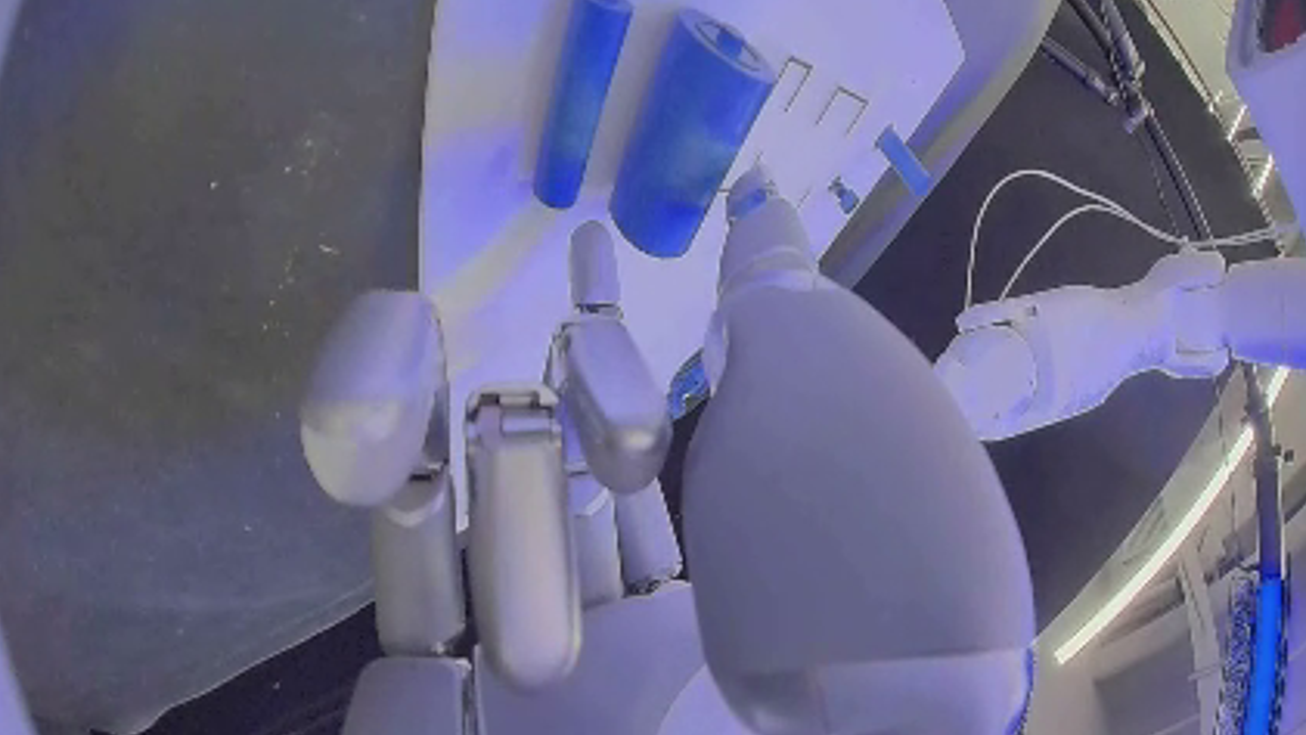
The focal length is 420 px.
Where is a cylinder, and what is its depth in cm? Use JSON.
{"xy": [705, 94], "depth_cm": 10.6}
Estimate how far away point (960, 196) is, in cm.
66.5
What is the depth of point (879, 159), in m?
0.314
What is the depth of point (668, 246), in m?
0.142
